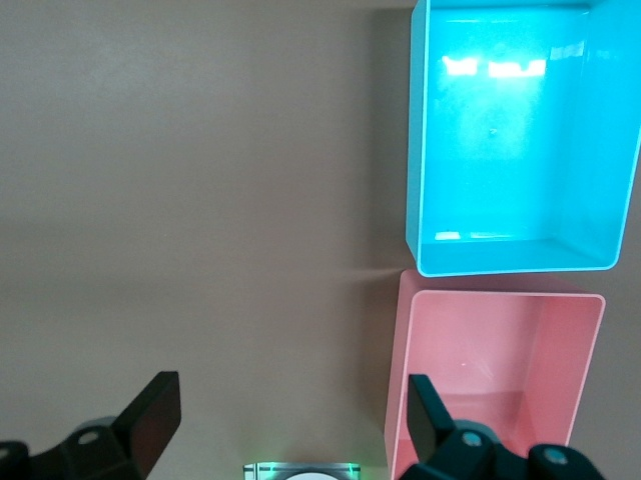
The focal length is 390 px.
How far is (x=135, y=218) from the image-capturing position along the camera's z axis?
19.97 inches

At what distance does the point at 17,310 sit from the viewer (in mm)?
541

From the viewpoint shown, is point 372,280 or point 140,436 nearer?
point 140,436

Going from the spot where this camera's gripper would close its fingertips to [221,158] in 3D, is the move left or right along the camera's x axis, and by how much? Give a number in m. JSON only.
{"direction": "left", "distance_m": 0.116}

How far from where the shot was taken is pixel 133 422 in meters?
0.114

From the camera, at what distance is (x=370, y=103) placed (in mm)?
473

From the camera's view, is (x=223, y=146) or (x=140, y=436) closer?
(x=140, y=436)

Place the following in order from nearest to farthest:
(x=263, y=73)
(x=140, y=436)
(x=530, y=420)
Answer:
(x=140, y=436)
(x=263, y=73)
(x=530, y=420)

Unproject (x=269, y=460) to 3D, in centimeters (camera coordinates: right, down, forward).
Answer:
(-8.8, 36.1, 63.4)

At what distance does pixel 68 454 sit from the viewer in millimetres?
99

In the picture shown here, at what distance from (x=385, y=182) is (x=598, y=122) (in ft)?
0.857

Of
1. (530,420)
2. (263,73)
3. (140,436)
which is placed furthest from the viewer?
(530,420)

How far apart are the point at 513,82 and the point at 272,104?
0.302m

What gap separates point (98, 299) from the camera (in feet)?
1.771

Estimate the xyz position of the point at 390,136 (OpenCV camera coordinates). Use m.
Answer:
(0.084, -0.132, 0.487)

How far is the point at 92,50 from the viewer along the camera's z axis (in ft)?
1.468

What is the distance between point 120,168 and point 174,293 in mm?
180

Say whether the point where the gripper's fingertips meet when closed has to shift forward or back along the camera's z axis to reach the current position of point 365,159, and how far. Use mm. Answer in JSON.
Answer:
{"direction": "forward", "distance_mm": 329}

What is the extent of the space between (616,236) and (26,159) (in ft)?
2.341

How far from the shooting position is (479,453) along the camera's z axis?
99mm

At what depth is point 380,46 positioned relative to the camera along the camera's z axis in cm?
45.6

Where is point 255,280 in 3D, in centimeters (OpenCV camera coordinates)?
(-9.3, 5.4, 53.7)

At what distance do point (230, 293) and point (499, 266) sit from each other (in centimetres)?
35.1

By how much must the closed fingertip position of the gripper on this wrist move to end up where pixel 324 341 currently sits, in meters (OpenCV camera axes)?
(0.012, 0.088, 0.409)

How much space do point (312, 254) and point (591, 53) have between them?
1.390 feet

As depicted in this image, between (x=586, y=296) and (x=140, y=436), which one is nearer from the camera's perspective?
(x=140, y=436)

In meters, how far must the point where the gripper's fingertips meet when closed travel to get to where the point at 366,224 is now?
0.371
